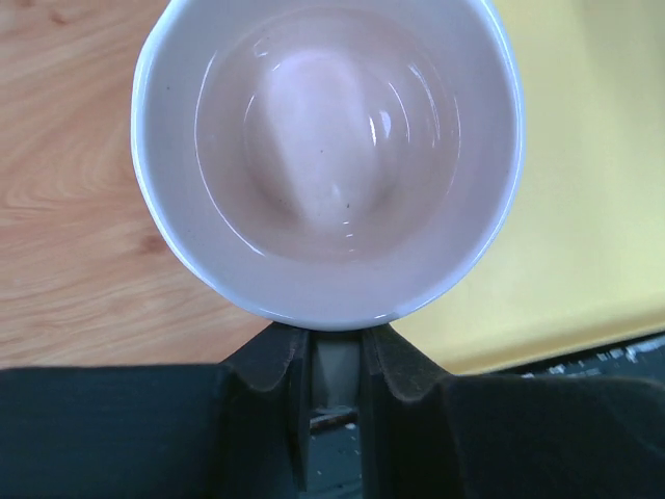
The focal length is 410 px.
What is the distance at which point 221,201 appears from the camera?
4.44 inches

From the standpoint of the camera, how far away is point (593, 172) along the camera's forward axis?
239 mm

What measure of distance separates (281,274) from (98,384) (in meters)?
0.08

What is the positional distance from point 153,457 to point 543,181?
0.844 feet

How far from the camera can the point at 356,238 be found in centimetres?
12.6

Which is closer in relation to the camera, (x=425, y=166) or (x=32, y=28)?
(x=425, y=166)

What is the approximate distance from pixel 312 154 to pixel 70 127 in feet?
0.65

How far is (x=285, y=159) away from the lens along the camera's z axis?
12.7 centimetres

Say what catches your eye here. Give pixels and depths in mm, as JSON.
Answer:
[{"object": "yellow tray", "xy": [592, 208], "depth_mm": 242}, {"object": "pink cup", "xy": [327, 156], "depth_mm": 128}]

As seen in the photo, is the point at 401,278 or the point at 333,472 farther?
the point at 333,472

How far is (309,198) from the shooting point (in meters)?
0.13

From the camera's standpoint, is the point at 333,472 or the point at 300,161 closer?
the point at 300,161

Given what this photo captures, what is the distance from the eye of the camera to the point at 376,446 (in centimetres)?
7.4

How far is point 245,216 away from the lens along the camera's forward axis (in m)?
0.12

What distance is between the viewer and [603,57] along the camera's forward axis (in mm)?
229

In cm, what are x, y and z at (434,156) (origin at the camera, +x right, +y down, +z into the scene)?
(2.8, -2.9, 12.0)

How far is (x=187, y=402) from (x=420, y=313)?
0.23 m

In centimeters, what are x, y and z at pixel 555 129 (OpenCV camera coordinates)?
(12.7, -7.3, 23.6)
